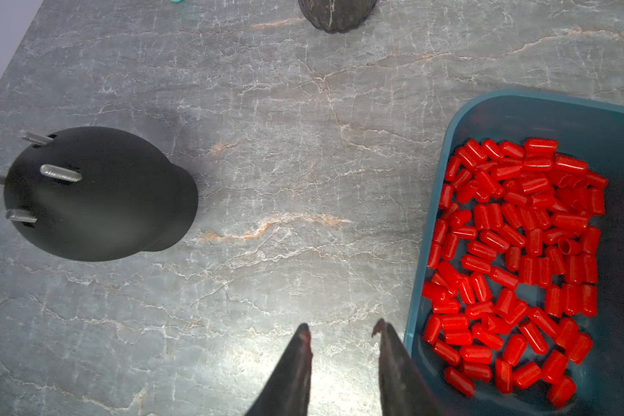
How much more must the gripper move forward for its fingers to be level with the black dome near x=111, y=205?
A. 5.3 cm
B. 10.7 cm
B.
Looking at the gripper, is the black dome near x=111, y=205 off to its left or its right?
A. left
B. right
A.
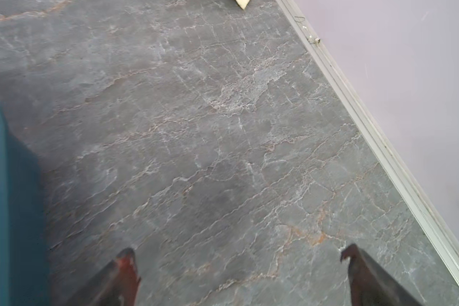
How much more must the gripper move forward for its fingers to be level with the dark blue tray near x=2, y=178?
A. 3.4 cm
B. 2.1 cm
A.
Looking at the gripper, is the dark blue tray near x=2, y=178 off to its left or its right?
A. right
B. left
B.
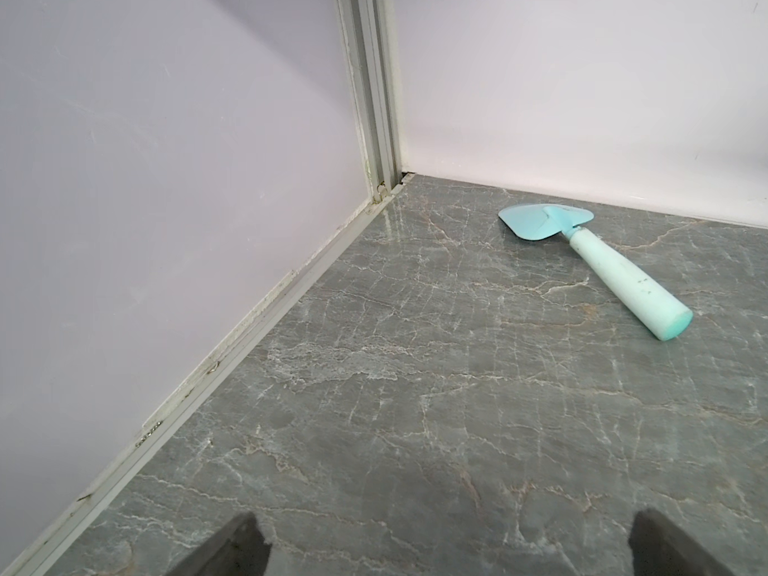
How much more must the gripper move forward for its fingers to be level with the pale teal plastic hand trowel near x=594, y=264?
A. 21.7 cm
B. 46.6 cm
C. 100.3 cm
A.
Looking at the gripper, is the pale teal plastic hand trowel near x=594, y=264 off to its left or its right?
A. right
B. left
A.
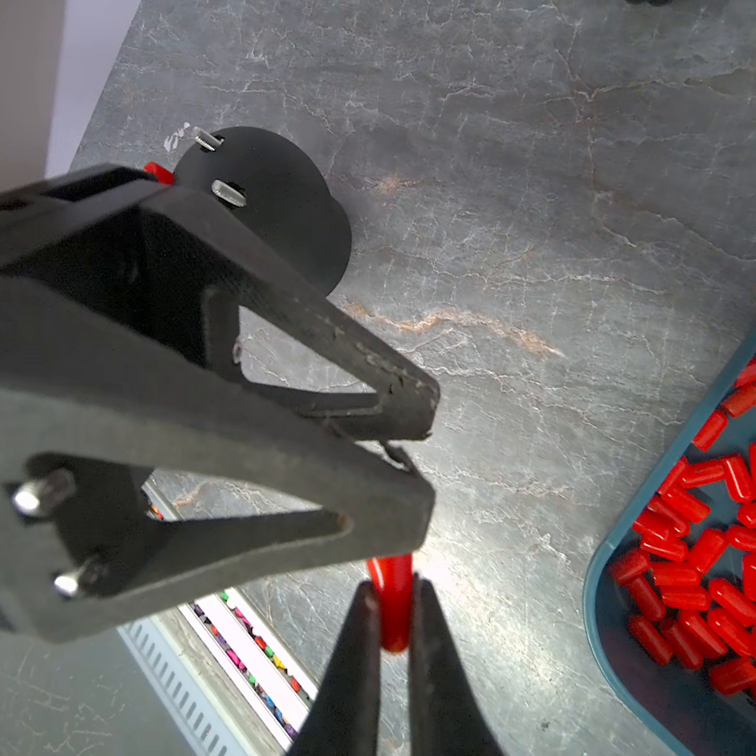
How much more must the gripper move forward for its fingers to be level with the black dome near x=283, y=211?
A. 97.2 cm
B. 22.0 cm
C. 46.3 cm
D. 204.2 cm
B.
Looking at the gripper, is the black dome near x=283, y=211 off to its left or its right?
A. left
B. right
A.
